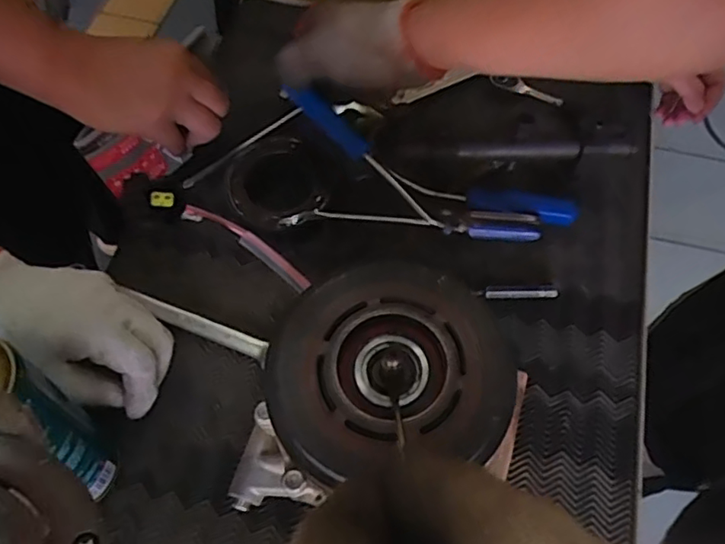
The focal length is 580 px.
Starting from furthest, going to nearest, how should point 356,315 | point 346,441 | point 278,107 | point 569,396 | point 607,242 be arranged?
point 278,107 > point 607,242 > point 569,396 > point 356,315 > point 346,441

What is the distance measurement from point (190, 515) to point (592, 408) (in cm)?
30.8

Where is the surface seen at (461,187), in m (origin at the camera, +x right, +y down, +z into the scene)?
(0.092, -0.079, 0.533)

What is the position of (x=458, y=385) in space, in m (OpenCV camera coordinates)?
(0.043, 0.051, 0.257)

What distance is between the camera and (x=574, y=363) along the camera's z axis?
1.507 ft

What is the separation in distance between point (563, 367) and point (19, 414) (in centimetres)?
37.8

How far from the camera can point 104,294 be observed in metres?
0.44

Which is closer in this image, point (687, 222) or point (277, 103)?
point (277, 103)

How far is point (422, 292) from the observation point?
278mm

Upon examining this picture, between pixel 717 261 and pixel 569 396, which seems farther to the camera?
pixel 717 261

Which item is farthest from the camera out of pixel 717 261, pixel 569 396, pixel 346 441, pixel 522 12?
pixel 717 261

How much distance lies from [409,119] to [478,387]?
357mm

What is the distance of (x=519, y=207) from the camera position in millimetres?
509

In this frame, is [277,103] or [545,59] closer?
[545,59]

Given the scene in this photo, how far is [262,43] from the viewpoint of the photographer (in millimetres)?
578

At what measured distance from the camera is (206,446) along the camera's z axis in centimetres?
44.5

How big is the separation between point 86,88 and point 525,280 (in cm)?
37.8

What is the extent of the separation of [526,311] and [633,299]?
0.10 m

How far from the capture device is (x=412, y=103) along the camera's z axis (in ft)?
1.88

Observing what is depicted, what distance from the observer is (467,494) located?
16.6 centimetres

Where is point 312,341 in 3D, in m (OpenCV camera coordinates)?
(-0.023, 0.032, 0.268)

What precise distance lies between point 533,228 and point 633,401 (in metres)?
0.16

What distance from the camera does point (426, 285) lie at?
0.28m
